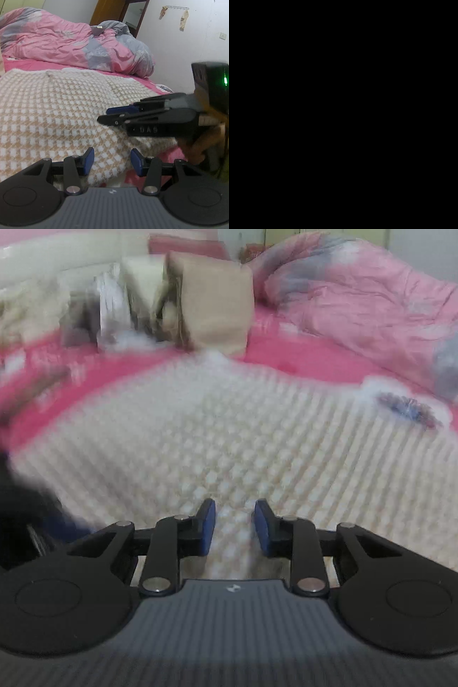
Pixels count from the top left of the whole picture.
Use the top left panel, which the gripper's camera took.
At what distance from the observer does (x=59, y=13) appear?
68.91 inches

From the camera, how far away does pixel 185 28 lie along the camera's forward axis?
1322 mm

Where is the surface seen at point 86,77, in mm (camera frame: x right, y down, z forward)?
(-66, -86, 295)

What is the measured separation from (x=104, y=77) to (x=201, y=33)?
5.526 feet

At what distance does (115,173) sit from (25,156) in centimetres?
10.5

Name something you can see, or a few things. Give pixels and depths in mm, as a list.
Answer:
- white wall (190, 44): 1313 mm

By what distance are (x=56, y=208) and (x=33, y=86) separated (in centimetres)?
23.2

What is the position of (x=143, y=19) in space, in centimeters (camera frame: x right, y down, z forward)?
(52.7, -172.3, 188.6)

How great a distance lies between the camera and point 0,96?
14.2 cm

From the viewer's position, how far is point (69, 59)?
611 mm

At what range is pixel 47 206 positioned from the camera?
0.137 feet

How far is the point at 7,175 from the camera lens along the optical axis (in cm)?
8.0

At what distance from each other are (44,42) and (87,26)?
413 mm

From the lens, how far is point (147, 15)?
1795mm

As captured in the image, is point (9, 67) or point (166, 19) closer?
point (9, 67)

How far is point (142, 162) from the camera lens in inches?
4.06

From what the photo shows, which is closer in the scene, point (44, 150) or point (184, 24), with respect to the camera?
point (44, 150)

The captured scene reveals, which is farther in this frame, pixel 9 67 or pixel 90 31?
pixel 90 31
